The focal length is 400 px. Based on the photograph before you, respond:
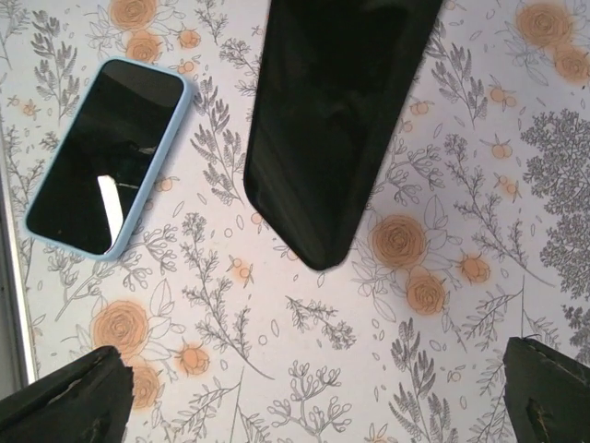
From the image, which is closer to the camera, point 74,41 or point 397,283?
point 397,283

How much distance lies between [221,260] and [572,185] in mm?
261

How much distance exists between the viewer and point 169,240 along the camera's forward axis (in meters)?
0.289

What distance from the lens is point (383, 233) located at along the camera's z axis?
28.1 centimetres

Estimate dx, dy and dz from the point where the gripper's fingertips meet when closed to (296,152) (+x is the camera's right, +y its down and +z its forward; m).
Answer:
(-0.005, -0.062, 0.062)

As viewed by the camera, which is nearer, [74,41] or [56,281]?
[56,281]

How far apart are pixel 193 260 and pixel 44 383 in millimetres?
212

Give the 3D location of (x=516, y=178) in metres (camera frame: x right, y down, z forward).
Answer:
(0.164, -0.032, 0.284)

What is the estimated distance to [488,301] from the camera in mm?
265

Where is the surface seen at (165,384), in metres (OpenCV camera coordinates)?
(-0.086, 0.109, 0.266)

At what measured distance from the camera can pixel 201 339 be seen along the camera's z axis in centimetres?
27.2

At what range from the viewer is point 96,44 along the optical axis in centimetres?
33.2

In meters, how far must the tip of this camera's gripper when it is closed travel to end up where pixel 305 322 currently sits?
0.179

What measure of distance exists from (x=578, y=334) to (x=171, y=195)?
30.1 cm

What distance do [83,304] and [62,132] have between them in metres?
0.136

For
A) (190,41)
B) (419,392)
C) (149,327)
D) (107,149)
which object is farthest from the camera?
(190,41)

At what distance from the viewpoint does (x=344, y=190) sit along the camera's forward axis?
0.149 m

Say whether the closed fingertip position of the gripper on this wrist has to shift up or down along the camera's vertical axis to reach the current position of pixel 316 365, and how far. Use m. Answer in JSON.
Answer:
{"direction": "down", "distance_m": 0.062}

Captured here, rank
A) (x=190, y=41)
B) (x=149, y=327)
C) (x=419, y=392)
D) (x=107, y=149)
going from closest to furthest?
(x=419, y=392)
(x=149, y=327)
(x=107, y=149)
(x=190, y=41)

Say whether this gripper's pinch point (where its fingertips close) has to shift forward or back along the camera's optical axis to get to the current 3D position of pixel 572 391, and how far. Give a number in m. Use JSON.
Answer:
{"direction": "back", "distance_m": 0.024}

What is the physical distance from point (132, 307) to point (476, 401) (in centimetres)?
24.1

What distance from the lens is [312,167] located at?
0.154 meters

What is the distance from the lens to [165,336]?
274 millimetres

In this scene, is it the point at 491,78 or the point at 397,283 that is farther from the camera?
the point at 491,78

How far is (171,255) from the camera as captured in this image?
0.287 m

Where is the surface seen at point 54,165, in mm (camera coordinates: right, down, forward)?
(-176, -41, 296)

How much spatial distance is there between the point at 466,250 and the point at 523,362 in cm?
19.6
